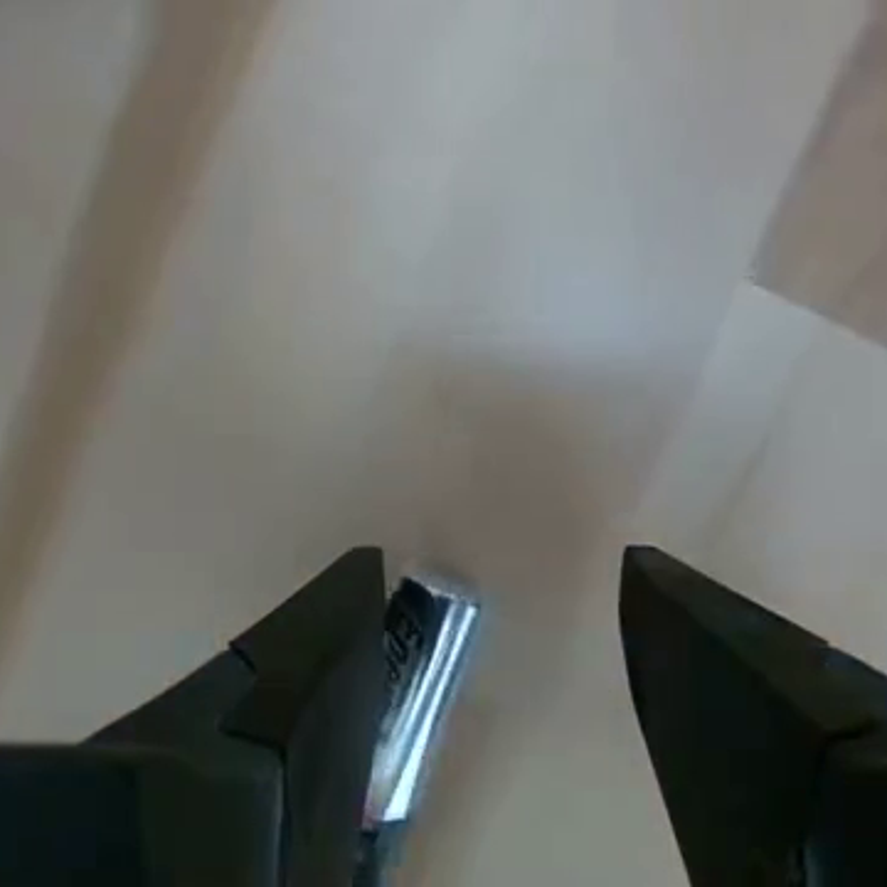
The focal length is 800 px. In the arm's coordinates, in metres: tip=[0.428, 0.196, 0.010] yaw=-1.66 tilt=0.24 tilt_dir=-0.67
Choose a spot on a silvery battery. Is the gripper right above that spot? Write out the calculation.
Silvery battery: at (417, 686)
Going straight down, the gripper lands at: (490, 569)
Error right in the image: about -0.011 m
Error up in the image: about -0.016 m
Image right, in the arm's axes = (cos(yaw), sin(yaw)) = (cos(-1.66), sin(-1.66)) = (-0.089, -0.996)
Image up, in the arm's axes = (-sin(yaw), cos(yaw)) = (0.996, -0.089)
Move = error right * image right + error up * image up = -0.011 * (-0.089, -0.996) + (-0.016) * (0.996, -0.089) = (-0.015, 0.012) m
New position = tip + move = (0.428, 0.196) + (-0.015, 0.012) = (0.413, 0.208) m
Distance to move = sqrt((-0.015)^2 + 0.012^2) = 0.019 m
Lined up (within 0.02 m)? 0.019 < 0.02, so yes
